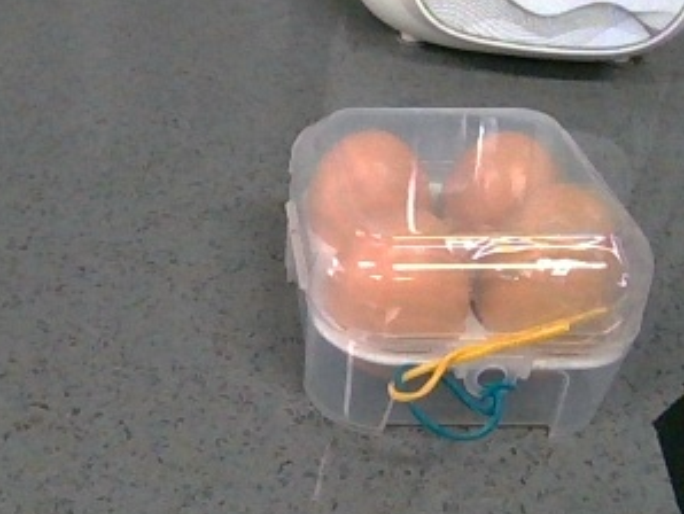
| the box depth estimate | 262 mm |
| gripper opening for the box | 105 mm |
